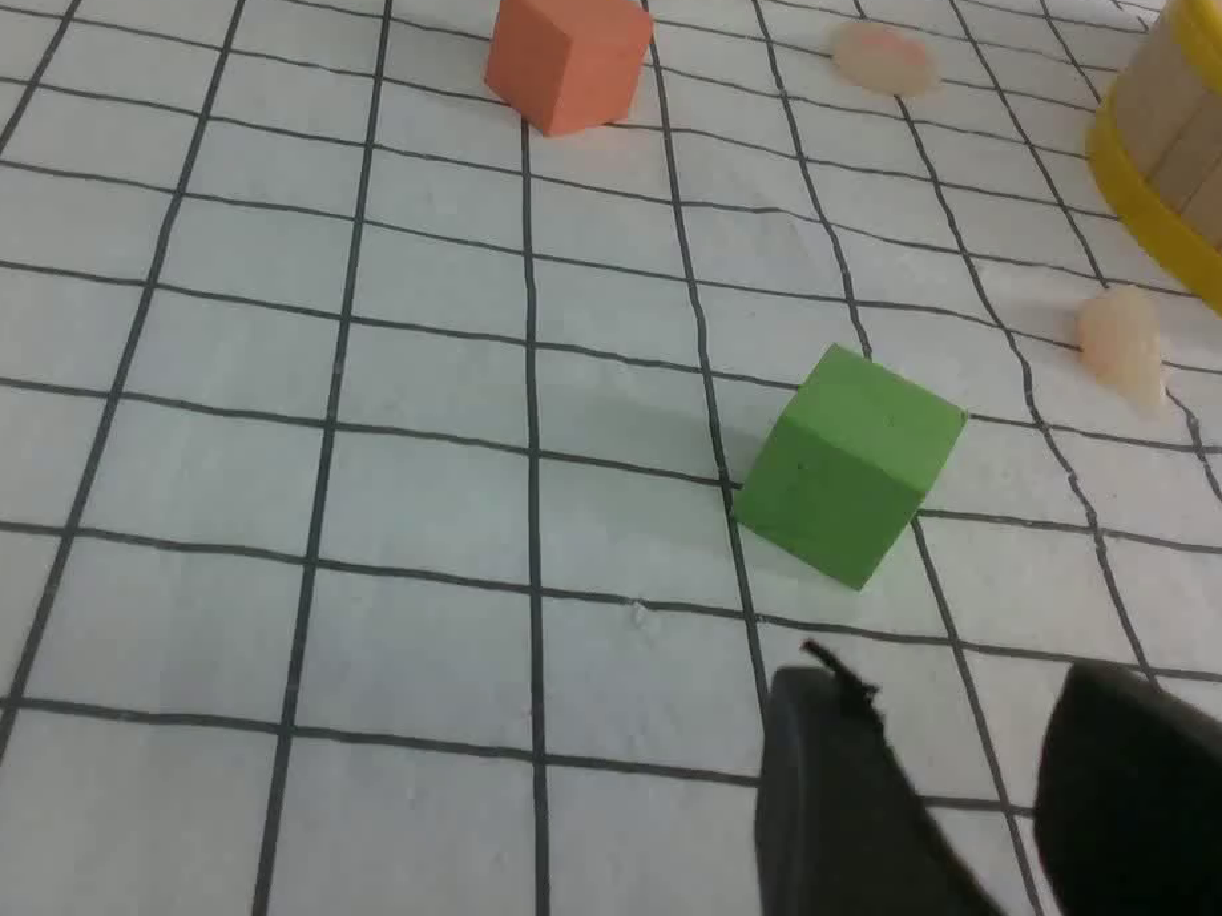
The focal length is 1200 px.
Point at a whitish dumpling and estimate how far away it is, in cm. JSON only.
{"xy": [1120, 342], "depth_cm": 36.5}
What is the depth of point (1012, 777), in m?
0.25
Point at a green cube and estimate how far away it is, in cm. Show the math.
Location: (850, 464)
Endpoints: (797, 556), (897, 375)
Size in pixels = sqrt((897 - 797)^2 + (556 - 375)^2) = 207 px
True size ≈ 4.7 cm
Distance = focal length * true size / size in pixels = 1200 * 4.7 / 207 = 27.2 cm
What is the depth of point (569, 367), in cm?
30.7
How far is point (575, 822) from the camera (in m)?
0.22
